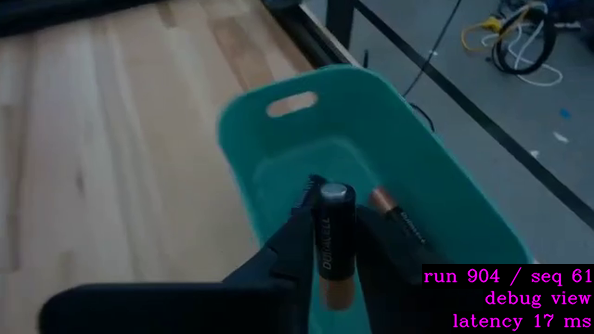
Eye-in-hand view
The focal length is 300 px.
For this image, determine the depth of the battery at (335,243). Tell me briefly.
Its depth is about 9.7 cm.
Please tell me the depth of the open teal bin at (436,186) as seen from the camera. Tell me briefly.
I'd estimate 15.6 cm.
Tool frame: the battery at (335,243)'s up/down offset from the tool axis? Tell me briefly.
0.1 cm down in the tool frame.
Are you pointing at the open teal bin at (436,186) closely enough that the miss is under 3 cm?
No
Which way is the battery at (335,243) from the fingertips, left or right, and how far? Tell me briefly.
Estimate: 0.1 cm to the right.
